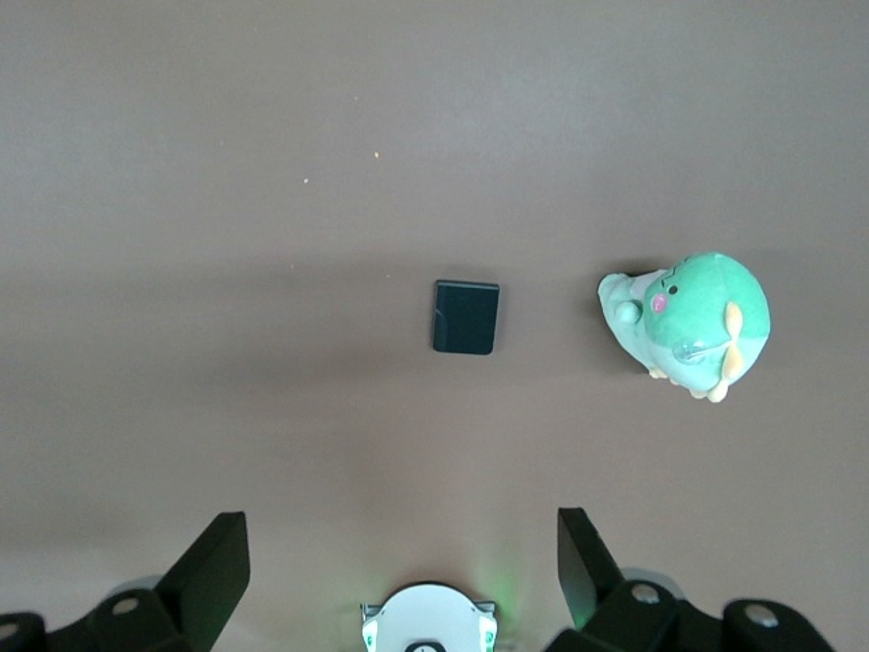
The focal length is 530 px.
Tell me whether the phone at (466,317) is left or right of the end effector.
From what I can see, right.
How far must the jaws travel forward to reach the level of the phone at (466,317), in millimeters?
Around 446 millimeters to go.
